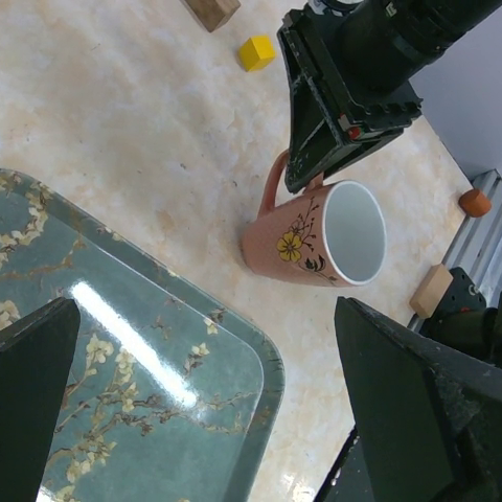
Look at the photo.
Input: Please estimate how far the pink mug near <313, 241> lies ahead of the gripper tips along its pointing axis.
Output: roughly 13.2 cm
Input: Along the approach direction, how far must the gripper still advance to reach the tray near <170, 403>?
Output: roughly 5.7 cm
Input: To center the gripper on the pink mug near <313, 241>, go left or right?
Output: right
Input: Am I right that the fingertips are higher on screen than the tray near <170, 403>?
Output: yes
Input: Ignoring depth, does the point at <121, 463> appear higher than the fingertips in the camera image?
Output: no
